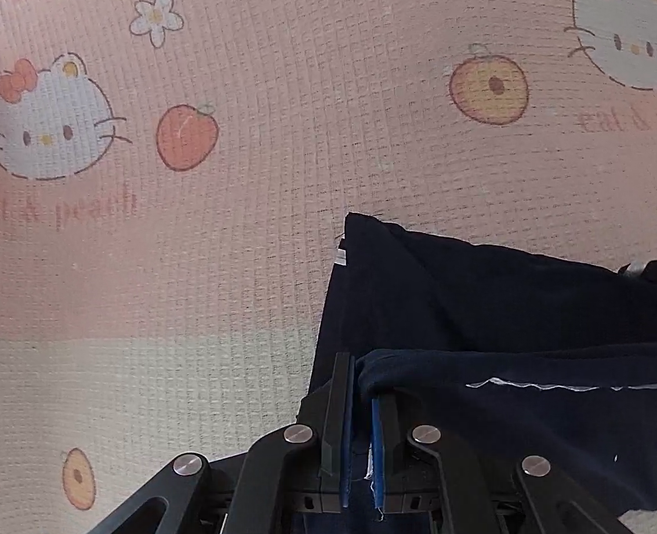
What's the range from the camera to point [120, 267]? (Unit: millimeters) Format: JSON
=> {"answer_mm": 264}
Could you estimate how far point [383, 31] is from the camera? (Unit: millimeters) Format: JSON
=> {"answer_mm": 219}
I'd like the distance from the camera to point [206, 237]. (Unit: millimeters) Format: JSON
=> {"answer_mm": 251}
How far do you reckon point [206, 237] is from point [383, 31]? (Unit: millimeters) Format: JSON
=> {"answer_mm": 200}
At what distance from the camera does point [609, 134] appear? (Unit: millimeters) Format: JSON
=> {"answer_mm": 202}
